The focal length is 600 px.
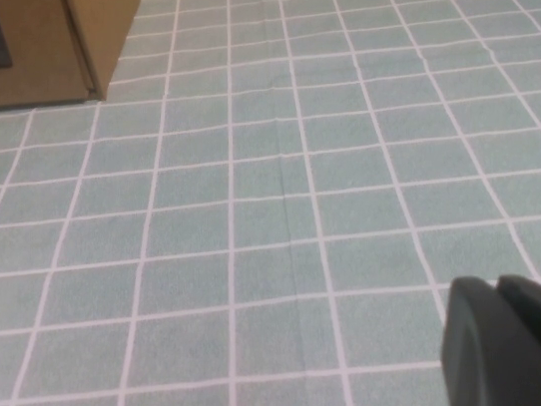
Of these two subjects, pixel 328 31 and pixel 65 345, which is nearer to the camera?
pixel 65 345

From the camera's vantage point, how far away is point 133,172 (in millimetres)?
378

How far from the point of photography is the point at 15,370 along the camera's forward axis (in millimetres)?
271

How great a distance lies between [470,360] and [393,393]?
0.174 m

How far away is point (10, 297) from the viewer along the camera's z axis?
12.03 inches

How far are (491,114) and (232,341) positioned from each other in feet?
0.753

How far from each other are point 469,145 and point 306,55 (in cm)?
16.1

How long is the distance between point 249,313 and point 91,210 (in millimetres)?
126

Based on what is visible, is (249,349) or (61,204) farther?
(61,204)

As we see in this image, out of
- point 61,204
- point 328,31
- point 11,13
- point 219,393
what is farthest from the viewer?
point 328,31

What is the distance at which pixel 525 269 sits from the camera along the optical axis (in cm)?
29.0

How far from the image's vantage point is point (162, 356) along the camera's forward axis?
0.884ft

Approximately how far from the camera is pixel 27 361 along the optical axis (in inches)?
10.80

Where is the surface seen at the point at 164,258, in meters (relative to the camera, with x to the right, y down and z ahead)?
(-0.056, 0.030, 0.316)

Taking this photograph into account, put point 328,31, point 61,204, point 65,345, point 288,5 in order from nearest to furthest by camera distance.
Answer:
point 65,345
point 61,204
point 328,31
point 288,5

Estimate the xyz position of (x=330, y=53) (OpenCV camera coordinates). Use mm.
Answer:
(47, -116, 470)

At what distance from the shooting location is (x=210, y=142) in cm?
39.5

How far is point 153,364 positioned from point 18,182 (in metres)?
0.179

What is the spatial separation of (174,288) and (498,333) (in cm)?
22.8

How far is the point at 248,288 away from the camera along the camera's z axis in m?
0.295

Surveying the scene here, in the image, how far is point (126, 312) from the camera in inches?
11.45

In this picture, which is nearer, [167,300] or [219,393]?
[219,393]

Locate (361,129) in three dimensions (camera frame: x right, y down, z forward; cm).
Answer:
(5.9, -4.8, 38.9)
